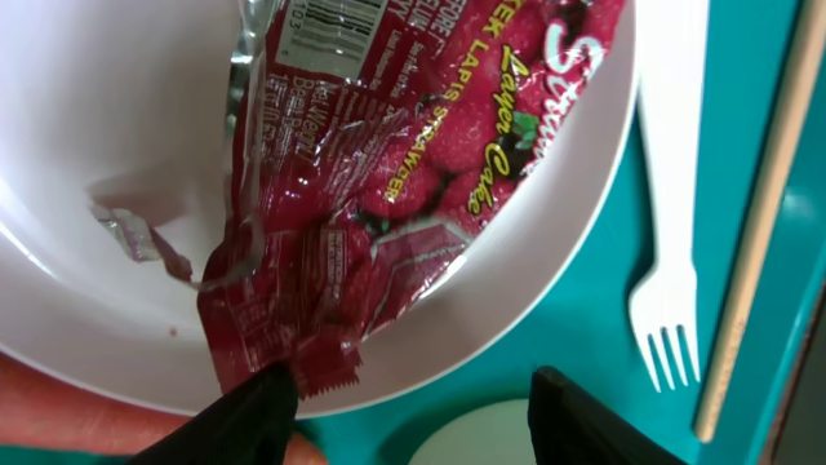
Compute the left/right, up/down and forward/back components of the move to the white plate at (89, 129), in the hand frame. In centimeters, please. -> About 8.4 cm left, 4.9 cm up and 3.9 cm forward.
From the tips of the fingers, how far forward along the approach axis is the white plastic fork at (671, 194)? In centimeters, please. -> 5.1 cm in the pointing direction.
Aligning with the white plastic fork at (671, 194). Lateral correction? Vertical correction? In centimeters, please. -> That's 8.1 cm right and 2.6 cm up.
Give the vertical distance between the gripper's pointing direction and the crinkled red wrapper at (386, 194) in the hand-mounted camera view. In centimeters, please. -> Offset is 3.9 cm up.
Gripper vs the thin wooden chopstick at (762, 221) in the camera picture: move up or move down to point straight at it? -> Go up to aim at the thin wooden chopstick at (762, 221).
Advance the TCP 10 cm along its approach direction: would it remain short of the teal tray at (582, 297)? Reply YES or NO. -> NO.
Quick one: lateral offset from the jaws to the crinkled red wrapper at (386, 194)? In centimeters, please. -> 0.5 cm left, roughly.
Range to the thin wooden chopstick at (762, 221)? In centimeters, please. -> The depth is 14.3 cm.
